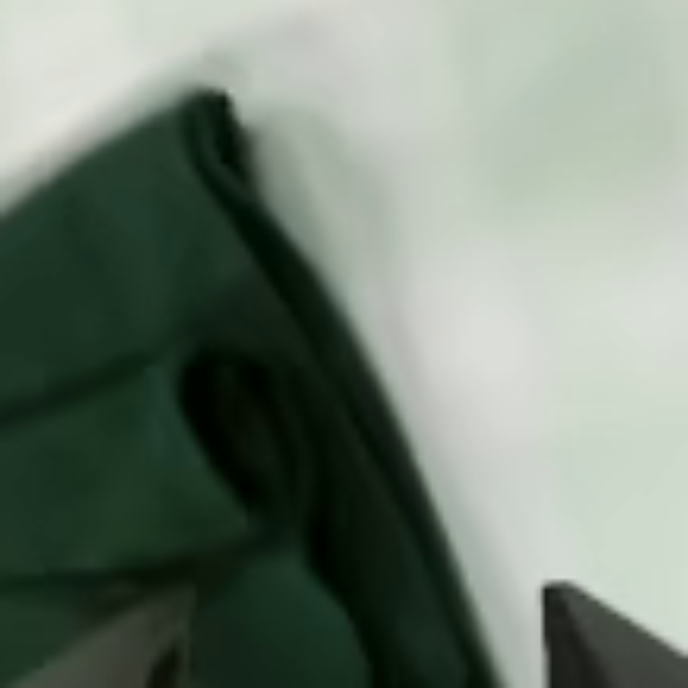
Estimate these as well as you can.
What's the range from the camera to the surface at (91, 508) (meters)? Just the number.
0.356
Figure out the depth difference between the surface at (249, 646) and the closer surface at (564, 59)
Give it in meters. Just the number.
0.075
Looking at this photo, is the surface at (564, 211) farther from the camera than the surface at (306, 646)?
no
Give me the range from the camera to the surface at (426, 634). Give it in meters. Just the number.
0.299
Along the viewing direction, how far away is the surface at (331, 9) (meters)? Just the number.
0.287
